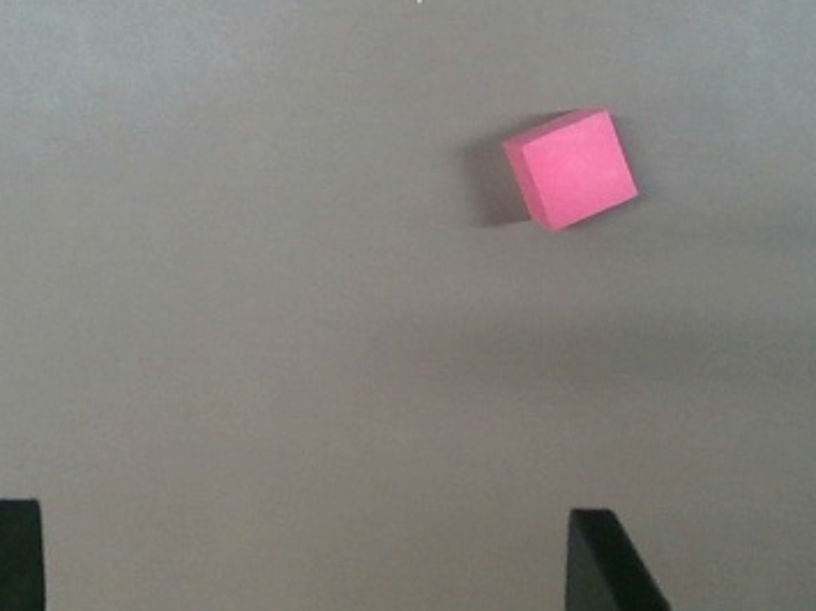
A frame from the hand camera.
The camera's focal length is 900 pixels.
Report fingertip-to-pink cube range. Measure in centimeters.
Approximately 43.6 cm
